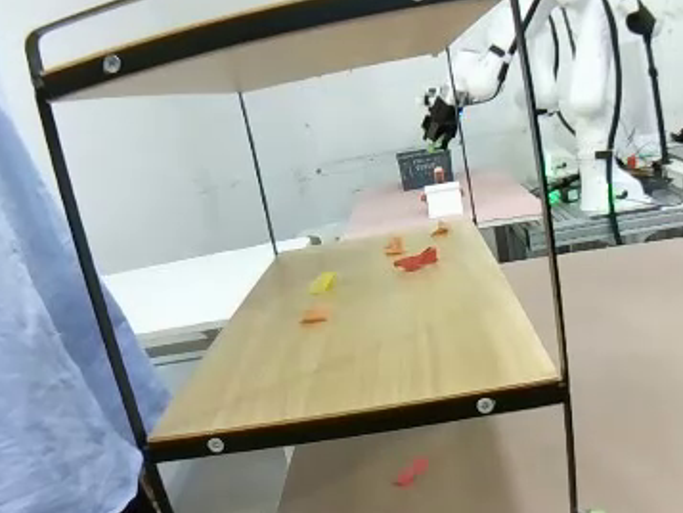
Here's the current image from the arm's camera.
Does point column 64, row 309 lie beyond 0.29 meters of the camera? Reply YES or NO.
=> YES
Does point column 110, row 77 lie beyond 0.7 meters of the camera? Reply YES or NO.
=> NO
Does point column 18, row 25 lie beyond 4 meters of the camera? Reply YES or NO.
=> NO
Does point column 23, row 510 lie beyond 0.2 meters of the camera? Reply YES or NO.
=> YES
Does point column 594, row 123 lie beyond 4.7 meters of the camera? Reply YES or NO.
=> NO
